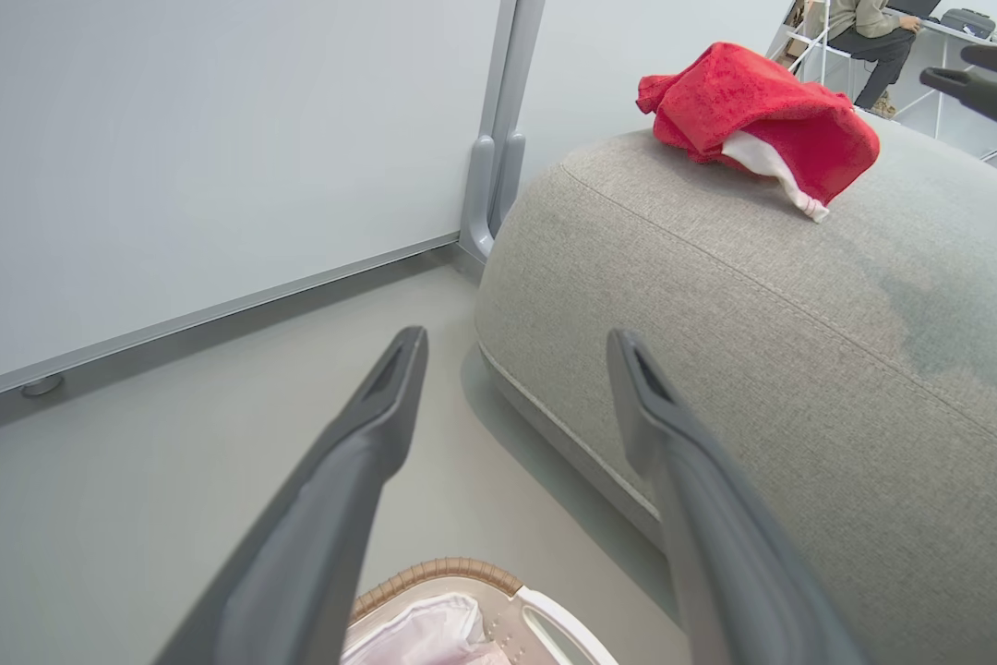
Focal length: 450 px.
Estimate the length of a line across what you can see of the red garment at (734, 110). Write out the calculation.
Physical size ≈ 19.1 cm
Opposite edges: (659, 75), (863, 171)
Size in the image = √((863 - 659)² + (171 - 75)²) = 225 px
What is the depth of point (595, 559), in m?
0.467
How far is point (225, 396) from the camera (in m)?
0.511
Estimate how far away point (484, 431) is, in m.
0.555
